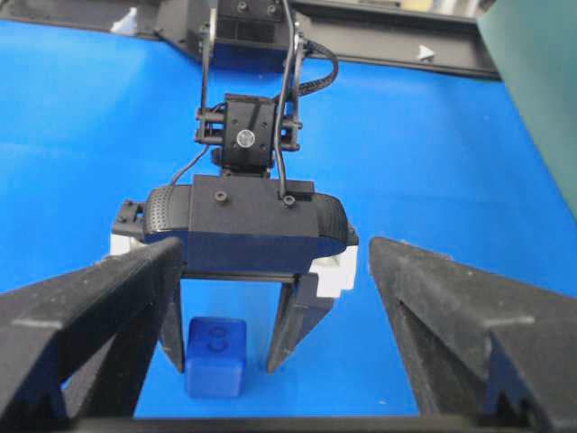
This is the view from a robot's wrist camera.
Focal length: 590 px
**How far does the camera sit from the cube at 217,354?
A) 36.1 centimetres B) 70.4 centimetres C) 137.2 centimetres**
A)

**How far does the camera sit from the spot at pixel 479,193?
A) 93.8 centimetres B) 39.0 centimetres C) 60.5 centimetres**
C)

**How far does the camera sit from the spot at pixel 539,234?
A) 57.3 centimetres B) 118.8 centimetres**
A)

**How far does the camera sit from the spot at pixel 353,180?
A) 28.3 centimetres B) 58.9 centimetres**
B)

